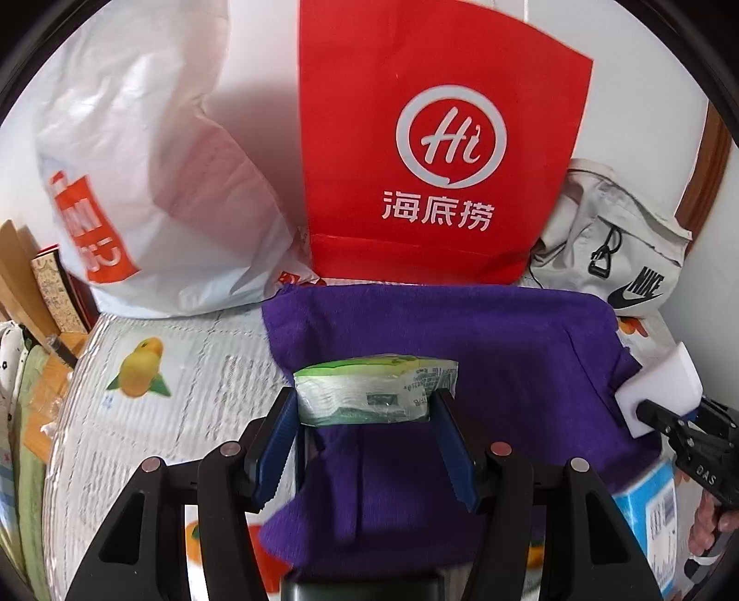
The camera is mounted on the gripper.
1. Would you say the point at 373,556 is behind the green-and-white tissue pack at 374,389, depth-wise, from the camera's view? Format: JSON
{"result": true}
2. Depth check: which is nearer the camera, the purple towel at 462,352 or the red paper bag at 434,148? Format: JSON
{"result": "red paper bag"}
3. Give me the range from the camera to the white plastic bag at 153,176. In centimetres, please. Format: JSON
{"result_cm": 11.2}
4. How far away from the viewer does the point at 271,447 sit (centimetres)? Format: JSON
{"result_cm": 7.4}
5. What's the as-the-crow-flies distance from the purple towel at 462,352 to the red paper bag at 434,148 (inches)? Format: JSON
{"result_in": 6.6}
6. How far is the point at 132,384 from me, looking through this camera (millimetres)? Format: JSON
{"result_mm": 190}
